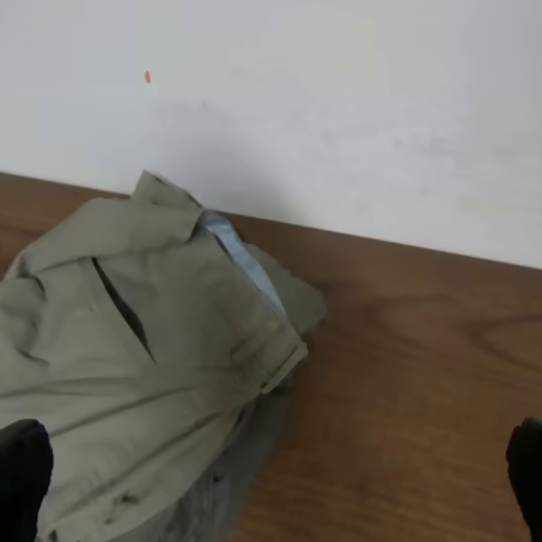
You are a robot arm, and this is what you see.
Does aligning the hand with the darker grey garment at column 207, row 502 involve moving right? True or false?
false
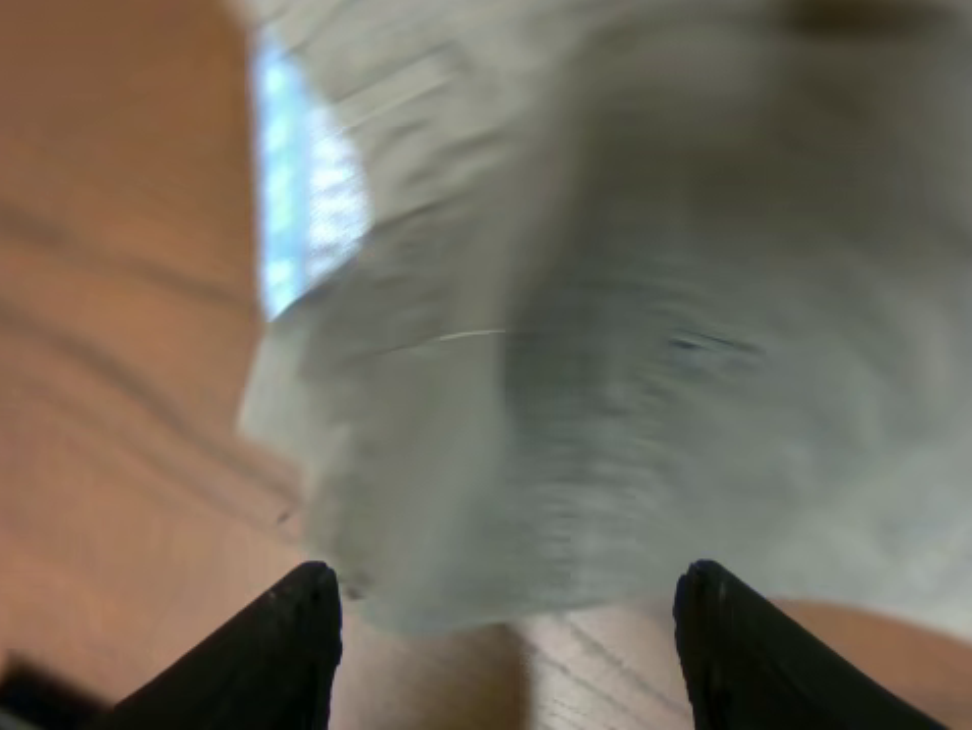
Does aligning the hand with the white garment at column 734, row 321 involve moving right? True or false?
true
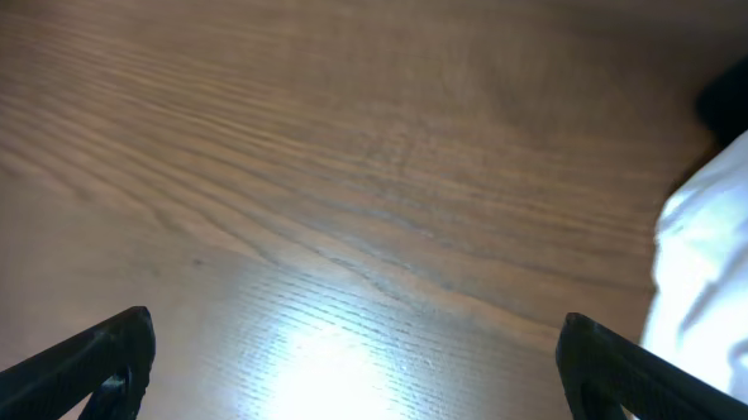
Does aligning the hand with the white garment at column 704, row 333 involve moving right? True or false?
true
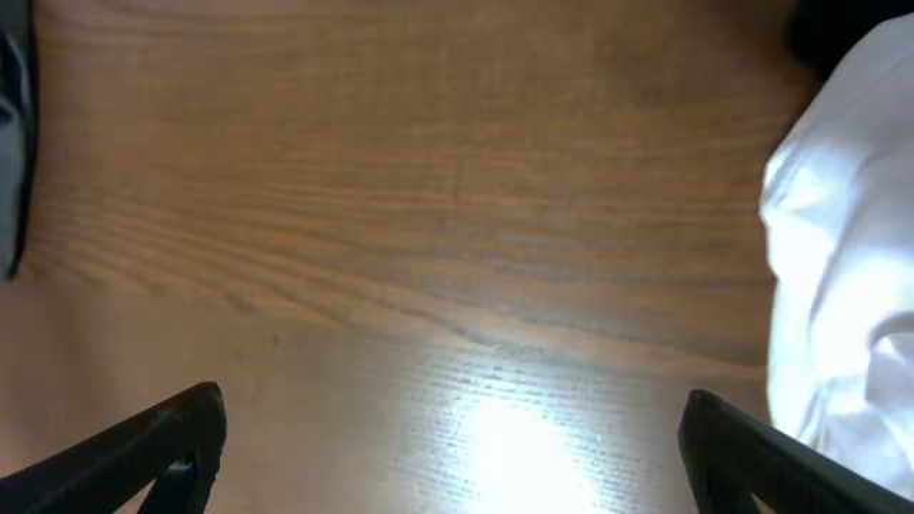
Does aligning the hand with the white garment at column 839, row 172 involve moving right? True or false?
true
